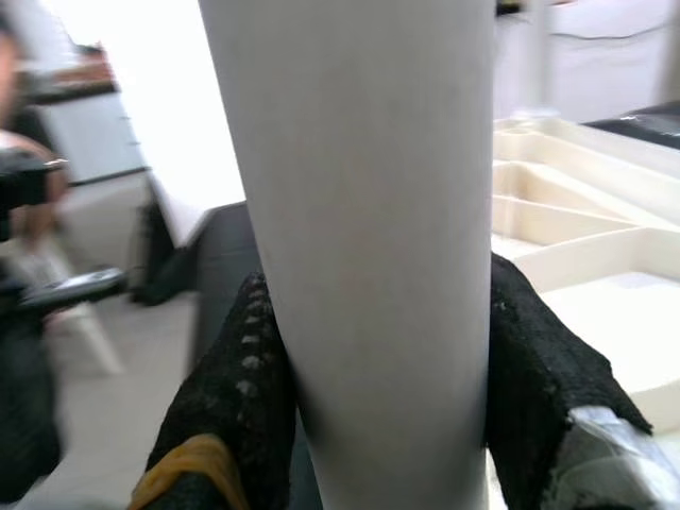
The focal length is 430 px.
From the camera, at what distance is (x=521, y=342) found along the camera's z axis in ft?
0.20

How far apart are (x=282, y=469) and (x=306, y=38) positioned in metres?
0.06

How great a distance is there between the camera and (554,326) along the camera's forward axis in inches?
2.50

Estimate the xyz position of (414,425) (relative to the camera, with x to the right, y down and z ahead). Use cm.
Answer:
(1.1, 2.6, 6.3)

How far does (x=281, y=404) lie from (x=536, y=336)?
0.128ft

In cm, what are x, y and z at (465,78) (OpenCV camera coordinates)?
(1.5, -2.1, 5.2)

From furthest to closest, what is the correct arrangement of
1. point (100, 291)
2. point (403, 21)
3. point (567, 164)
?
point (567, 164), point (100, 291), point (403, 21)

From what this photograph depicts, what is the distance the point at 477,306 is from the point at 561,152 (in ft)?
1.22

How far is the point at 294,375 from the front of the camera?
0.07 m

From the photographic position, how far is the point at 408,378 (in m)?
0.06

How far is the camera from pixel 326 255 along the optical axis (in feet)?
0.18

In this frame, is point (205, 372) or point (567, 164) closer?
point (205, 372)

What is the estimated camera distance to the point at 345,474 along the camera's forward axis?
0.07 meters

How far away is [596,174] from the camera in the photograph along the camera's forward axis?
0.34m

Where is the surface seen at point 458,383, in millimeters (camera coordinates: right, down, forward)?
(17, 19, 62)

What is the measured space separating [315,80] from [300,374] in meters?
0.04

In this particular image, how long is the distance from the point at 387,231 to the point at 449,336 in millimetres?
18

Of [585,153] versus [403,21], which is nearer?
[403,21]

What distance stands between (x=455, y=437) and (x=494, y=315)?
0.02 m

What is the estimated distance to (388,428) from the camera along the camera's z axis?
0.06 meters

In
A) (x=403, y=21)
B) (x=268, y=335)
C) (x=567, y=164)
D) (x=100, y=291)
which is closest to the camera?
(x=403, y=21)

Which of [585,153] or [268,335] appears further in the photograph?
[585,153]

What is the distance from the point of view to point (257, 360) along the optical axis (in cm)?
6.4
